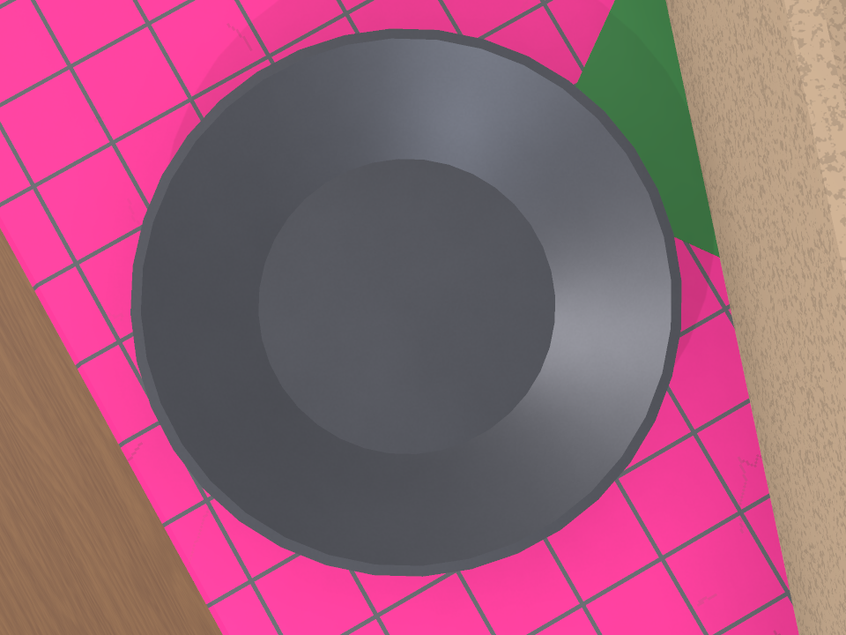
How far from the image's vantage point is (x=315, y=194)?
462mm

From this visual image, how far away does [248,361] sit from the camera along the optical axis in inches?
17.86

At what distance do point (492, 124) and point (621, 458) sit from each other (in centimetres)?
10.6

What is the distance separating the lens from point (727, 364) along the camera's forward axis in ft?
1.511

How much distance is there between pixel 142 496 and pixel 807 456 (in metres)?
0.854

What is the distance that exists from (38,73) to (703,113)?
0.203m

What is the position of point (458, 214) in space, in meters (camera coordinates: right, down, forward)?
(0.011, -0.031, 0.461)

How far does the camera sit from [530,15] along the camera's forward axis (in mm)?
472

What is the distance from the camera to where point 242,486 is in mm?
436

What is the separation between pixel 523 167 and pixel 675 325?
0.067 metres

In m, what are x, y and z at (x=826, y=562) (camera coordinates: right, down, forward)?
(0.107, 0.065, 0.405)

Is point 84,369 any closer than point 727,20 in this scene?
No

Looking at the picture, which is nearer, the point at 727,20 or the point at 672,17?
the point at 727,20

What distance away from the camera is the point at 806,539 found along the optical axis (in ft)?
1.383

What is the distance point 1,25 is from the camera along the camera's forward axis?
0.471 m

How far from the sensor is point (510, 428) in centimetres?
45.3

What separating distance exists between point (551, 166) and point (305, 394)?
0.329 ft

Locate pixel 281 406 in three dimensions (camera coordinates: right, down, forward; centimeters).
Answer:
(-4.2, 2.6, 45.3)

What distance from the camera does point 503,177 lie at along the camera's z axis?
18.13 inches

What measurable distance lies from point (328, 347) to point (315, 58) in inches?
3.36
